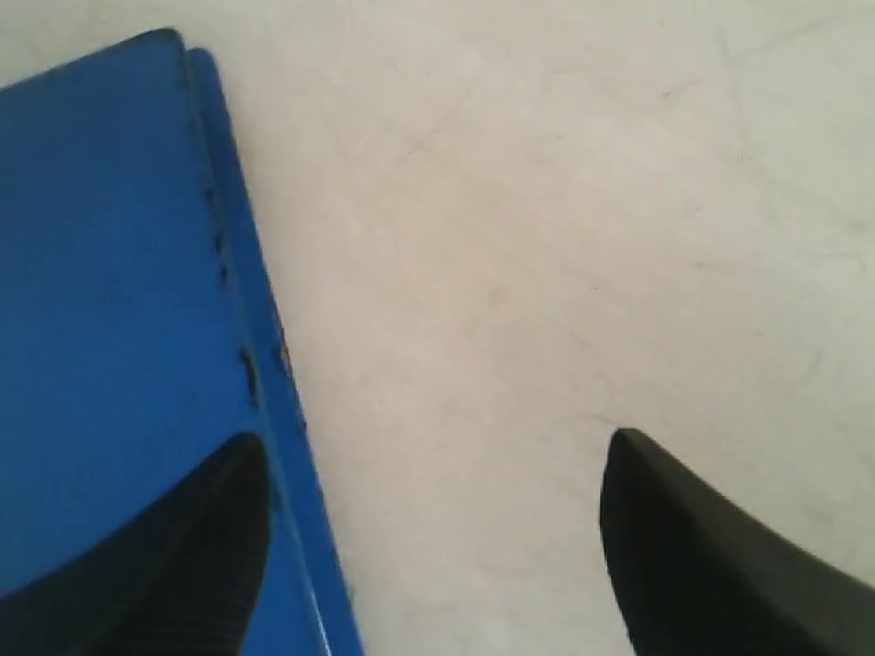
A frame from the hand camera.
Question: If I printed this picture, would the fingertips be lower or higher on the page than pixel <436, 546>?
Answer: higher

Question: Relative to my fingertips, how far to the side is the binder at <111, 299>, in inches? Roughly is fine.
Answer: left 3 in

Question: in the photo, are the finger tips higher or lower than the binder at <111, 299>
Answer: lower

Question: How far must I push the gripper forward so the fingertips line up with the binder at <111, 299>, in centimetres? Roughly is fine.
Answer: about 8 cm

